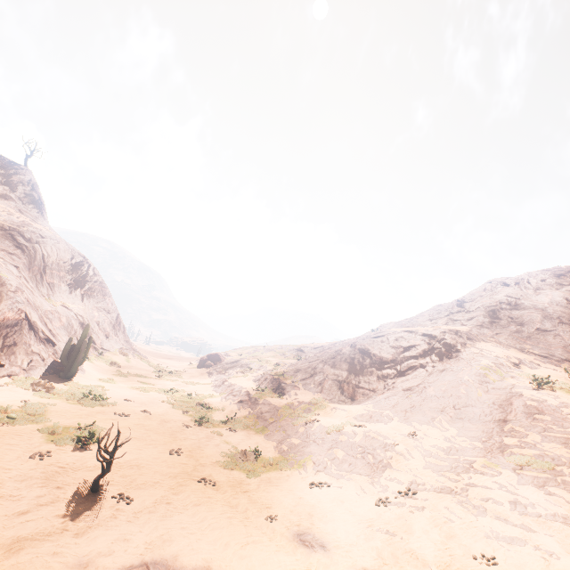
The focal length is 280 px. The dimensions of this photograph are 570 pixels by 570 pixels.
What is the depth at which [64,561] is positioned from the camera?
5953 millimetres

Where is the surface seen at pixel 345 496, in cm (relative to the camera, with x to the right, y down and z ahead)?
(213, 749, 1009)

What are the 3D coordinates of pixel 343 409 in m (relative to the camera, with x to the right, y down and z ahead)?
(3.87, 8.24, 18.91)

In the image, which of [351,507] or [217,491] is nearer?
[351,507]

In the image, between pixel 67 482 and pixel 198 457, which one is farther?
pixel 198 457

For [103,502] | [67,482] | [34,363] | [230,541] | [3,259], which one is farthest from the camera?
[3,259]

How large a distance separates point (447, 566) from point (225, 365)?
3705 centimetres

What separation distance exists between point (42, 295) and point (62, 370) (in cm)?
1188

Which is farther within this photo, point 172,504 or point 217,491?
point 217,491

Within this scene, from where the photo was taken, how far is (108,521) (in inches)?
293

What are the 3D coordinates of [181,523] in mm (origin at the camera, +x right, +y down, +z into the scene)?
(-2881, 6616, 7914)

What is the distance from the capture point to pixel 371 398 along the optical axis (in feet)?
71.8

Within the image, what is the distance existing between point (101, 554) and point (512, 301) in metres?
38.0

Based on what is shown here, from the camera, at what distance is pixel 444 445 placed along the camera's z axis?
12648 mm

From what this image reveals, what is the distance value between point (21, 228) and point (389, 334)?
127 ft

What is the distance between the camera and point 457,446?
488 inches

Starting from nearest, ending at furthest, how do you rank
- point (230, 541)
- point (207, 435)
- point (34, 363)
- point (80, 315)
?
point (230, 541)
point (207, 435)
point (34, 363)
point (80, 315)

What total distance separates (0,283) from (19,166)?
28.0 meters

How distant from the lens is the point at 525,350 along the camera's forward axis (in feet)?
76.5

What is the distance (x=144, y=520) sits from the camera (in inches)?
306

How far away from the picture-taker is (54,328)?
84.3 ft

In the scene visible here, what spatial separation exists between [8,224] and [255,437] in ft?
101

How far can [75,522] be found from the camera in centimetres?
716
